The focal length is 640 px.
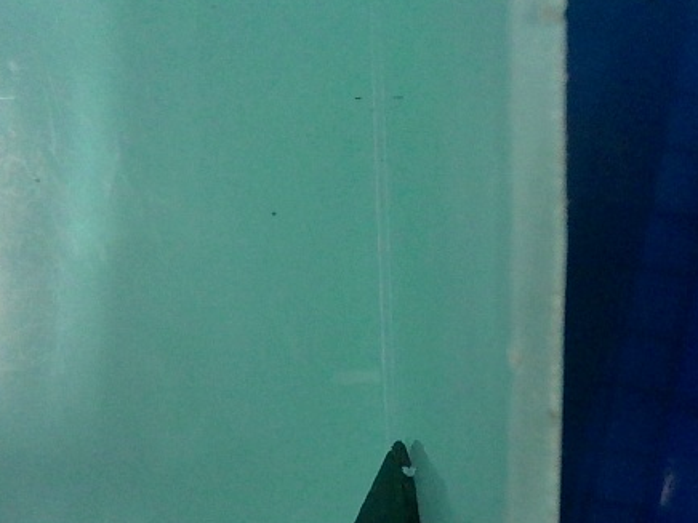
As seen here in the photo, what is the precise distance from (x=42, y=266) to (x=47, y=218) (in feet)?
0.034

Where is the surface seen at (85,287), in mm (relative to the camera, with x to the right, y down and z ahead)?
(-57, 6, 138)

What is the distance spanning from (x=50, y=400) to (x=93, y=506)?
0.025 m

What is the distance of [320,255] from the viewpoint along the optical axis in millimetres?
138

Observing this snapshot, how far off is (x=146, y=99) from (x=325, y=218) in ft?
0.148

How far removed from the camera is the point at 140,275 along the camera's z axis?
13.9 centimetres

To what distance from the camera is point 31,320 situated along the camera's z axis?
13.8 centimetres

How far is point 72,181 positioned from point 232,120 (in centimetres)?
3.6

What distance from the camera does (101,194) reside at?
139 mm

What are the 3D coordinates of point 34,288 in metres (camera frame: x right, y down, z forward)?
(-0.067, 0.006, 0.138)

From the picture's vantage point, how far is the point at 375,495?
0.082m

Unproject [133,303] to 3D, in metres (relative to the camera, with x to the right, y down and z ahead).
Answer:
(-0.046, 0.009, 0.138)

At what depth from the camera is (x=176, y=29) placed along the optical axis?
13.9 centimetres

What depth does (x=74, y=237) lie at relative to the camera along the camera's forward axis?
138 millimetres

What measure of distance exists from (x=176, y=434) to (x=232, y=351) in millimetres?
22

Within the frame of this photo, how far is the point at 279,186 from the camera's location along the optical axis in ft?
0.456

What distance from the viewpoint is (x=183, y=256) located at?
0.139 meters

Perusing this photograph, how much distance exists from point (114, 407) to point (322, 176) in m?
0.068
